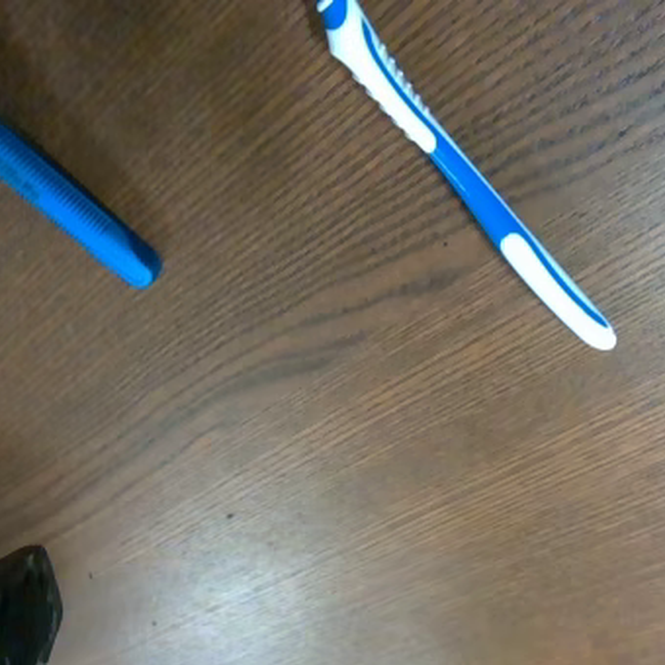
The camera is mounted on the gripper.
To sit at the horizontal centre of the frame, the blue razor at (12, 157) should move right.
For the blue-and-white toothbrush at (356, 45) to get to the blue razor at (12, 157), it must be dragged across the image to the left.
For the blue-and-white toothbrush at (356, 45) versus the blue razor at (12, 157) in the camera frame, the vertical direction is up.
